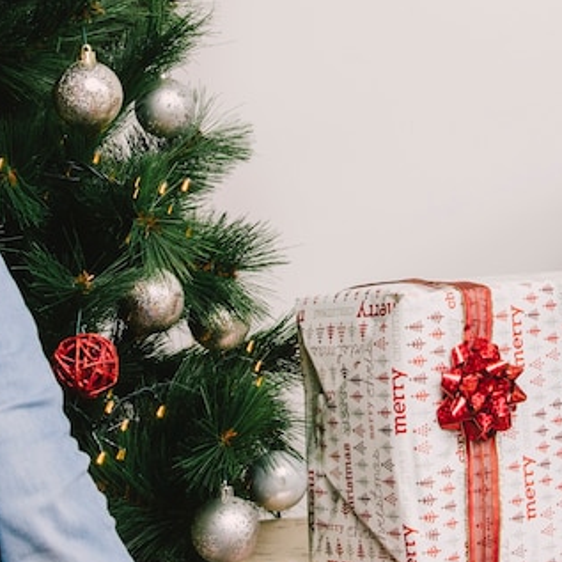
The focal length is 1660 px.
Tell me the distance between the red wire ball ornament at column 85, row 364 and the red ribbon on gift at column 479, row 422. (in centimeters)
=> around 32 cm
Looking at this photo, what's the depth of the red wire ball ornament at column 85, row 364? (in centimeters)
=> around 129 cm
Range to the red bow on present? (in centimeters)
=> around 132 cm
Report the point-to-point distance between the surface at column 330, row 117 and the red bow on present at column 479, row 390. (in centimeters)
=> around 47 cm
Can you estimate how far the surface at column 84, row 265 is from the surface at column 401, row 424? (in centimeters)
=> around 28 cm
